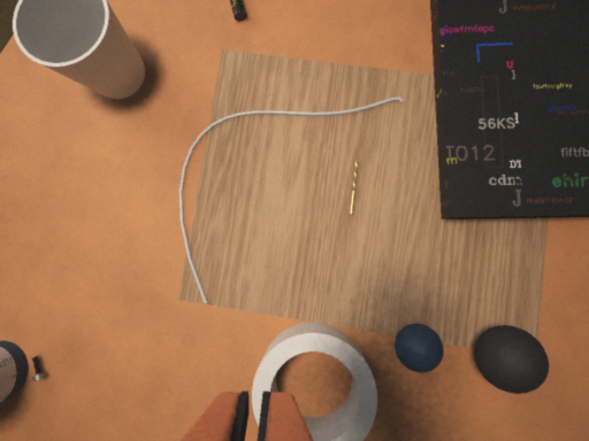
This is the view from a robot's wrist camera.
Q1. Quick one: depth of the cup at <74, 37>, in inches?
A1. Approx. 13.8 inches.

Q2. What's the distance between the cup at <74, 37> and the book at <512, 107>, in inches?
A2. Approx. 17.3 inches.

Q3. How long would a straight line from the bolt at <37, 370> to the ball at <419, 348> be, in inches?
A3. Approx. 14.7 inches.

Q4. What is the distance between the camera and the spot at <465, 253>, in inches?
A4. Approx. 13.7 inches.

Q5. Tell me if the bolt at <37, 370> is farther away than the ball at <419, 348>. (Y/N)
A5. Y.

Q6. Between the spot at <53, 347> and the spot at <46, 116>, what's the distance, in inches?
A6. Approx. 9.8 inches.

Q7. What depth does the camera see the spot at <46, 116> at, in inches?
A7. Approx. 15.1 inches.

